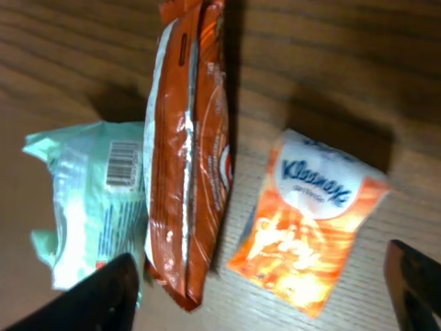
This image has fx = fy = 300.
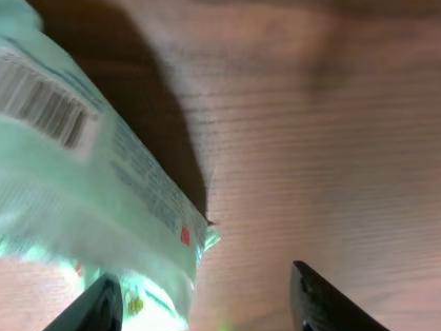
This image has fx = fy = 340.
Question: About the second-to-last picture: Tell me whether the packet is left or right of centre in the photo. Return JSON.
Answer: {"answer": "right"}

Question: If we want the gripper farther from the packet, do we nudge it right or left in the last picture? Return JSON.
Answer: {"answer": "right"}

